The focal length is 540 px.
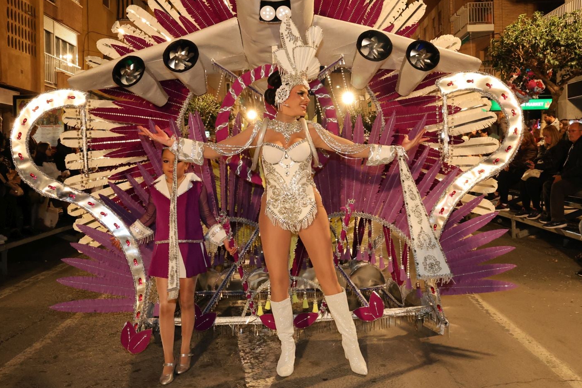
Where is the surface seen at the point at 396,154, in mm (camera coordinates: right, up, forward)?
(707, 265, 3618)

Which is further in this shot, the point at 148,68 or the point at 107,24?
the point at 107,24

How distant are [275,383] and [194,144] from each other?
1.60 meters

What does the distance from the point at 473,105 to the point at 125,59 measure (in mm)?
2651

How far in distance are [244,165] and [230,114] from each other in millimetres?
412

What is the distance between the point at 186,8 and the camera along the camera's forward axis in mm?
4722

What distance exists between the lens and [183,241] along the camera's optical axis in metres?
3.62

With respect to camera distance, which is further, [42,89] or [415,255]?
[42,89]

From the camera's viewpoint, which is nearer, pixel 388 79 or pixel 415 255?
pixel 415 255

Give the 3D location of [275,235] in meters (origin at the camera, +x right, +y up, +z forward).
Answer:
(-0.10, -0.27, 3.51)

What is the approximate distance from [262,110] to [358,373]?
241 centimetres

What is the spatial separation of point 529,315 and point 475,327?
2.29 feet

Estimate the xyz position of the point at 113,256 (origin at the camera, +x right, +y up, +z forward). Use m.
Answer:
(-1.32, -0.46, 4.08)

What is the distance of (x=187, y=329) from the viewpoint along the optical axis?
3748mm

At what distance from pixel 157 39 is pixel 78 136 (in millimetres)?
1095

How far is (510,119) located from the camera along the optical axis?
12.5ft

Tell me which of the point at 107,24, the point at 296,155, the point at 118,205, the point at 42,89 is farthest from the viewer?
the point at 107,24

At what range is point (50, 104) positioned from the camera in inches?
151

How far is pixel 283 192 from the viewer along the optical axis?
350cm

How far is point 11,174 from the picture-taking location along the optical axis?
826 centimetres

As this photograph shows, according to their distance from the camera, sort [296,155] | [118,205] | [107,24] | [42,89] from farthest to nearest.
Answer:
1. [107,24]
2. [42,89]
3. [118,205]
4. [296,155]

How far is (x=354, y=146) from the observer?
3.62m

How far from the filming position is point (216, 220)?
3878mm
